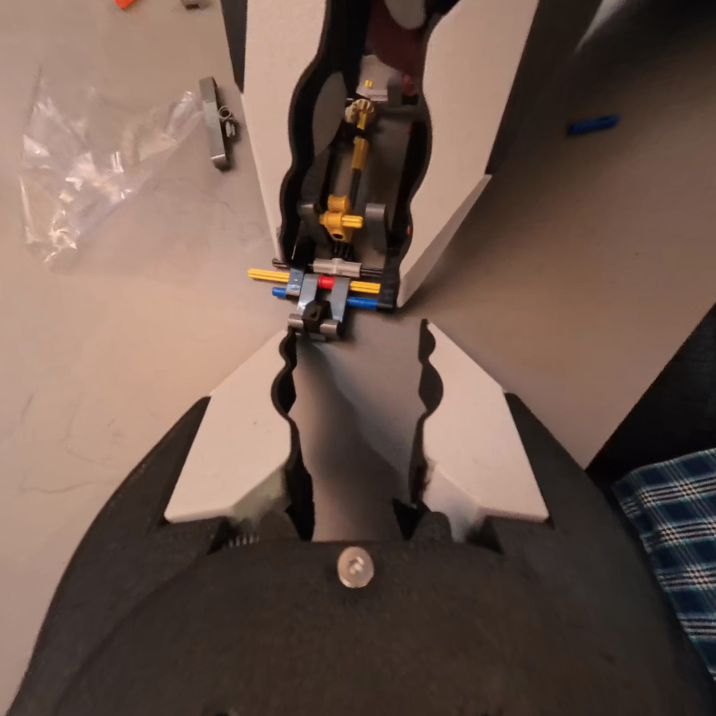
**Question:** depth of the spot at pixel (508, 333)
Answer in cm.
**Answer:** Depth: 15.0 cm.

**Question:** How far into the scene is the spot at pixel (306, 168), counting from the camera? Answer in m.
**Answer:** It's 0.122 m away.

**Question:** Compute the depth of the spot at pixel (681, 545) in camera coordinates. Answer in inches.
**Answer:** 6.6 in, roughly.

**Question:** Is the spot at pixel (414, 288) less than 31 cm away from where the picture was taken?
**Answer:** Yes

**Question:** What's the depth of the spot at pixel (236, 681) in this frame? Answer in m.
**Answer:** Maybe 0.038 m.

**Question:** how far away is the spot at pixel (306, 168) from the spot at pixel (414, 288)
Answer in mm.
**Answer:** Approximately 67 mm.

